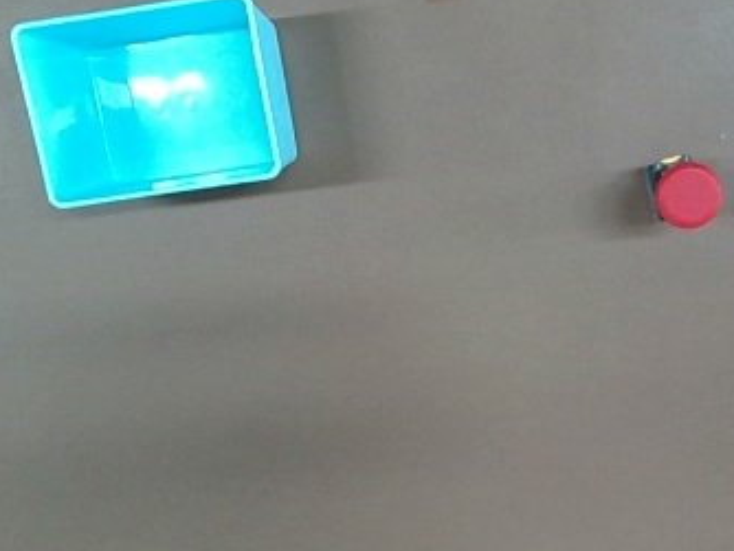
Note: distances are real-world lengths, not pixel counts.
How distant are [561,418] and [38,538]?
40.8cm

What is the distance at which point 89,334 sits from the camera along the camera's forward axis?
0.643 m

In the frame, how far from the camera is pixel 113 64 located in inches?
23.71

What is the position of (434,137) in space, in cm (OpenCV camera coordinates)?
(4.6, -9.2, 57.2)

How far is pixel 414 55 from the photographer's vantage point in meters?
0.565

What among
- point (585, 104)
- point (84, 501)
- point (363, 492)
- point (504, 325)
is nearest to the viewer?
point (585, 104)

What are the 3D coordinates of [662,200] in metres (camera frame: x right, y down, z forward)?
(0.173, -0.044, 0.483)

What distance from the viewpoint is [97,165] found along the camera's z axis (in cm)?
59.8

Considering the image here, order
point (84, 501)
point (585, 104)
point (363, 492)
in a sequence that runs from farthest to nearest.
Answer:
point (84, 501) → point (363, 492) → point (585, 104)

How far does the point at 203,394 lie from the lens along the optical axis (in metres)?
0.636

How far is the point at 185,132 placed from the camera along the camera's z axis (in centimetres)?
60.2

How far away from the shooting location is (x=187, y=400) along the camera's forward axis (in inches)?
25.16

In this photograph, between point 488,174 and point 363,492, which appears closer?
point 488,174

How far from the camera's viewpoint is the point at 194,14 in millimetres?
546

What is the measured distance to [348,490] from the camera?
0.631 meters

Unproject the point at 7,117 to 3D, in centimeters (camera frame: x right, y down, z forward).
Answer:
(-24.1, -10.7, 62.3)

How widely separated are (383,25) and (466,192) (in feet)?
0.399

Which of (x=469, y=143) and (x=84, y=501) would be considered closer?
(x=469, y=143)

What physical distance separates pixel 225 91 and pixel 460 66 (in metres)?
0.158

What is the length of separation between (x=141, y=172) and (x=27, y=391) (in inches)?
7.38

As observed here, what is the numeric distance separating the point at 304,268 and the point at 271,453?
0.461 ft

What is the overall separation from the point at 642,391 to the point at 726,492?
3.90 inches
